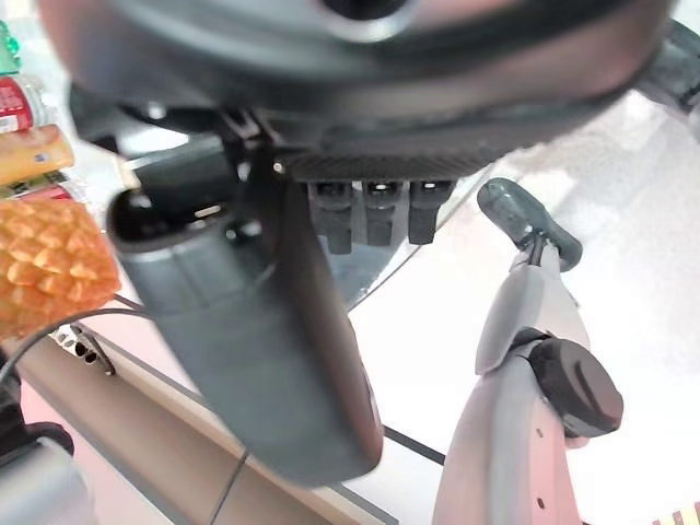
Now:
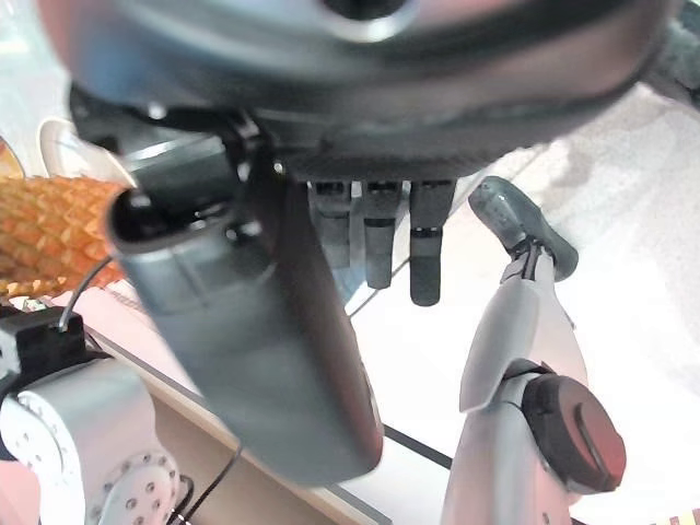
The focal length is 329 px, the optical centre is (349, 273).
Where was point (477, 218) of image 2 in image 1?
[485, 217]
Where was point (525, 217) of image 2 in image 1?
[531, 212]
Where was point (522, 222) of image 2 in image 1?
[528, 217]
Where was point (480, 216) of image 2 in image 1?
[489, 214]
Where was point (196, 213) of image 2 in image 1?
on the gripper
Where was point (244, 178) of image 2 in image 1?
on the gripper
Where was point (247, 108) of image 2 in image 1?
on the gripper
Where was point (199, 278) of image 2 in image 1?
on the gripper
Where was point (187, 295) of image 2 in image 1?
on the gripper
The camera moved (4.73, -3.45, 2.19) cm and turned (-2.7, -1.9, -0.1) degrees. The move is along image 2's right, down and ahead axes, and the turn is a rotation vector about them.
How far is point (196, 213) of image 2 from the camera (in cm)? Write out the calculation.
In image 1: it moves with the camera, so can't triangulate
Depth by eye ≈ 5.4 cm
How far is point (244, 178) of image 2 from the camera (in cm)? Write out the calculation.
In image 1: it moves with the camera, so can't triangulate
Depth by eye ≈ 4.8 cm
